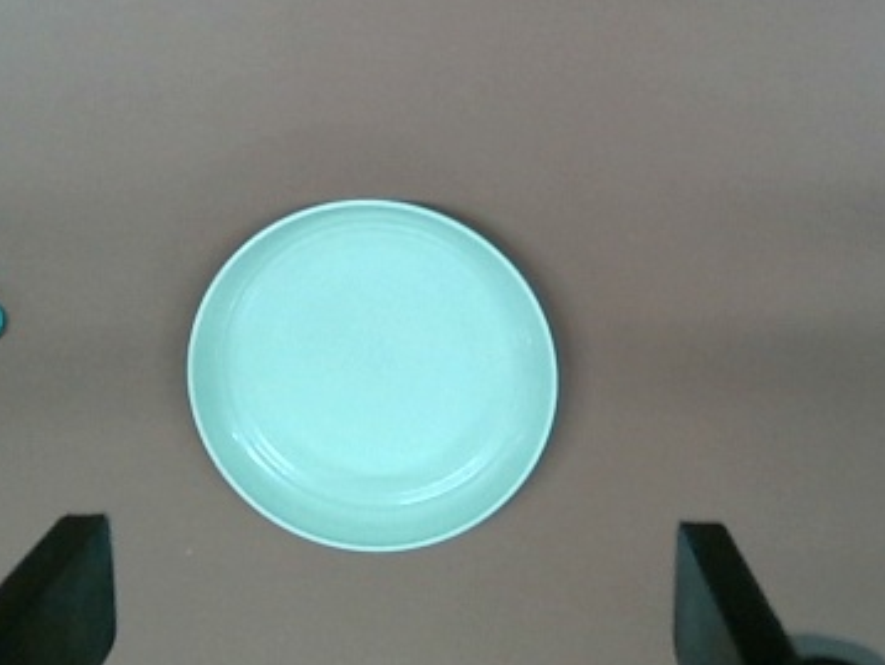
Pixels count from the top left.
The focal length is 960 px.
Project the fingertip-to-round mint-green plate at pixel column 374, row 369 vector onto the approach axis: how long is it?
About 35.9 centimetres
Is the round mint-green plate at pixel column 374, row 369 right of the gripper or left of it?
Left
